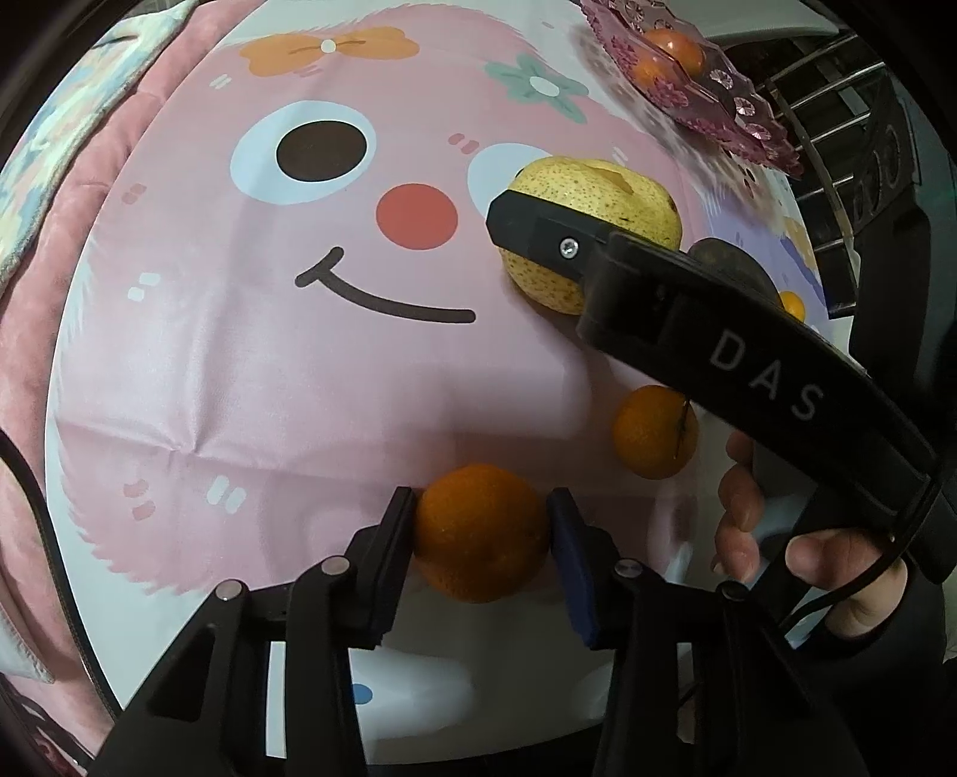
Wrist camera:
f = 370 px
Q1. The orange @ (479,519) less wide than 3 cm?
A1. No.

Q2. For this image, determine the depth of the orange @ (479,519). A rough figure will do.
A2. Estimated at 10 cm.

